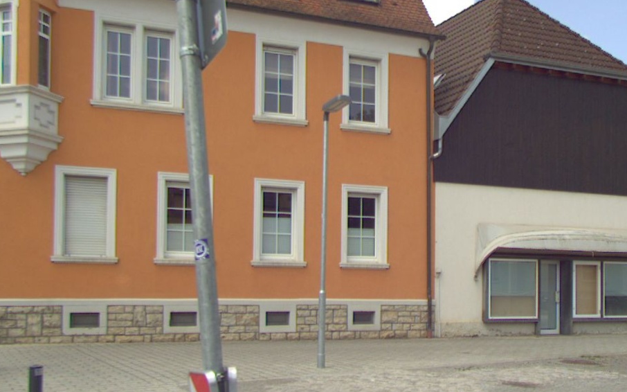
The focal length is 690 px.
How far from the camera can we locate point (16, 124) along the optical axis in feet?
48.6

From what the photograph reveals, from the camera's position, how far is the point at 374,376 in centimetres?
965

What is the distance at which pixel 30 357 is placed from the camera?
12.2m

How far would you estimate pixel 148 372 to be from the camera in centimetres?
1001

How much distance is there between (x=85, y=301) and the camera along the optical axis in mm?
15180

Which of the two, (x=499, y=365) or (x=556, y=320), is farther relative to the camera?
(x=556, y=320)

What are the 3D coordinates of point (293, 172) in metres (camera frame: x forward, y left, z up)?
(16.87, 0.46, 0.52)

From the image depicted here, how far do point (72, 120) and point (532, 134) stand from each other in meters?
11.7

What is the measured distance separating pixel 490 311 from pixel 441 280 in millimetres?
1551

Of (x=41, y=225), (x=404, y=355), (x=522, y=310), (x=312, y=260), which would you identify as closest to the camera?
(x=404, y=355)

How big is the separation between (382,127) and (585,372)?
8990 millimetres

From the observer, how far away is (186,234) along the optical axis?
16260 millimetres

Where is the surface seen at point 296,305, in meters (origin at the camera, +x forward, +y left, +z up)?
(16.47, 0.40, -2.55)

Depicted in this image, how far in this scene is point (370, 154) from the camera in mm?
17492

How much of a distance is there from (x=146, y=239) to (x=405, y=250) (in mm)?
6349

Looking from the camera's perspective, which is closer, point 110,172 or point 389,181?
point 110,172

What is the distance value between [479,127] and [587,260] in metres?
4.79

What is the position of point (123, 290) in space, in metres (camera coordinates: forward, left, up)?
(15.48, 4.19, -2.02)

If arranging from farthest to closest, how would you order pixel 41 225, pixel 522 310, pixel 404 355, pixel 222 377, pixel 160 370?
pixel 522 310 → pixel 41 225 → pixel 404 355 → pixel 160 370 → pixel 222 377

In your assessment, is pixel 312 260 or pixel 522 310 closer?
pixel 312 260

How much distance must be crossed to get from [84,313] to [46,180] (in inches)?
113

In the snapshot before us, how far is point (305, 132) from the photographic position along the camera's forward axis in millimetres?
17086

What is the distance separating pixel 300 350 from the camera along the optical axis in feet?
44.2
